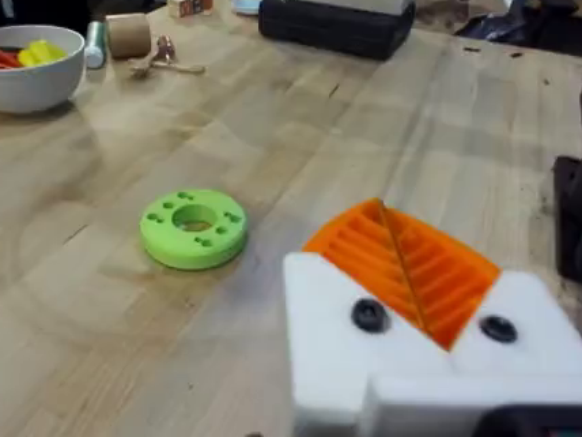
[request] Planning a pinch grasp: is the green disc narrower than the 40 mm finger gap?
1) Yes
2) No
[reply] 2
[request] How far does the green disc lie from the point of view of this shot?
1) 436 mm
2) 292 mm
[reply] 1
